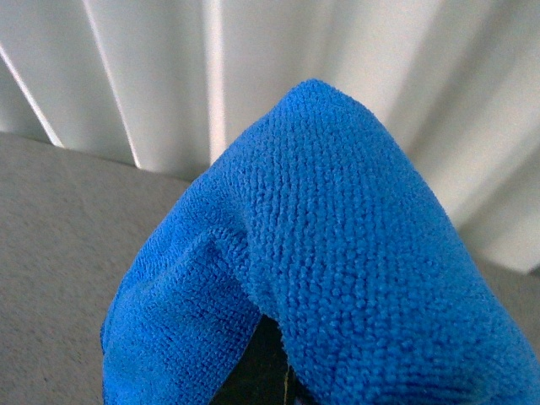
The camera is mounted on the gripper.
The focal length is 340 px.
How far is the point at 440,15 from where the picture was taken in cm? 31.0 cm
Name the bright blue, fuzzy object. A towel or cloth.
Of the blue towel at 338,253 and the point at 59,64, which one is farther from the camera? the point at 59,64
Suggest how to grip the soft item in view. Pinch a raised fold and lift gently.
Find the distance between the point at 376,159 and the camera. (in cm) 7.8 cm
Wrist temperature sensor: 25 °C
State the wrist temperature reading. 25 °C
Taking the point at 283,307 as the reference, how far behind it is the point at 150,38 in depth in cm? 35.1 cm
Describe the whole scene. A bright blue, fuzzy cloth is bunched up in the foreground, with a dark gap beneath its folds. Behind it are a plain grey-brown surface and a pale, ridged backdrop with vertical folds.
